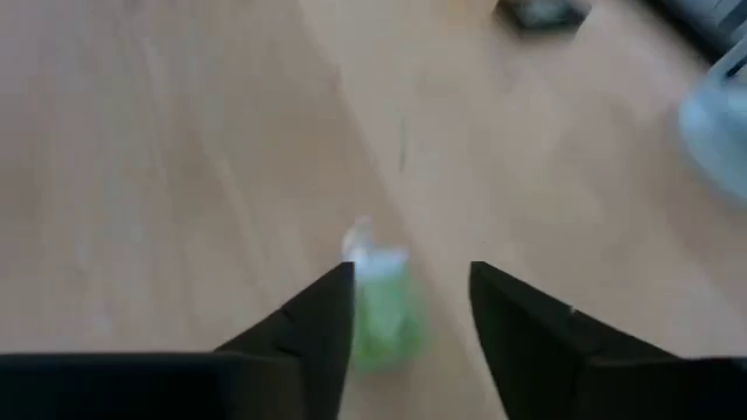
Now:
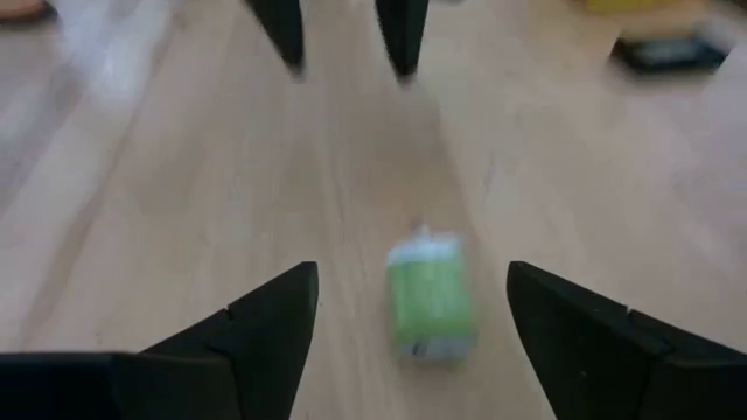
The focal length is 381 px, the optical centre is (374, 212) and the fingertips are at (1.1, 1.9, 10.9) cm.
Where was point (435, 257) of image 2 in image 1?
[385, 276]
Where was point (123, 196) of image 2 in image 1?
out of view
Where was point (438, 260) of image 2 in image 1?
[388, 279]
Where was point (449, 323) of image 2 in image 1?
[402, 338]
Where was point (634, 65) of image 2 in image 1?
[516, 25]
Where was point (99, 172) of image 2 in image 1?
out of view
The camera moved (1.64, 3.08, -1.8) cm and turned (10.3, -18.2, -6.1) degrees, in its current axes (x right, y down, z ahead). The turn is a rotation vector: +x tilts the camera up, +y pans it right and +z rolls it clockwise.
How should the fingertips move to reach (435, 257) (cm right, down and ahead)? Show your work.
Match in image 1: (385, 276)
Lens distortion: small
With the camera's turn undone = (385, 276) rotated by (-10.3, 18.2, 6.1) degrees = (504, 364)
Disparity in y = 364 − 257 = 107 px
Pixels from centre = 364 − 212 = 152 px
Depth = (focal length × move down − pixels from centre × move ahead) ÷ disparity = (381 × 3.08 − 152 × (-1.8)) ÷ 107 = (1173.48 − (-273.6)) ÷ 107 = 1447.08 ÷ 107 = 13.5 cm
Right of the camera = (x − centre x) × depth ÷ focal length = (435 − 374) × 13.5 ÷ 381 = 2.2 cm
Down from the camera = (y − centre y) × depth ÷ focal length = (257 − 212) × 13.5 ÷ 381 = 1.6 cm
From the fingertips = (right, down, depth) − fingertips = (2.2, 1.6, 13.5) − (1.1, 1.9, 10.9) = (1.1, -0.3, 2.6) cm
Is that point where the fingertips would close? no
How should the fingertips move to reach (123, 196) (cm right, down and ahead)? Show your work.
Match in image 1: out of view, so can't triangulate
Depth by eye ≈ 20.2 cm
Right of the camera ≈ -13.5 cm
Down from the camera ≈ -0.9 cm
From the fingertips = (right, down, depth) − fingertips = (-13.5, -0.9, 20.2) − (1.1, 1.9, 10.9) = (-14.6, -2.8, 9.3) cm
Is that point where the fingertips would close? no
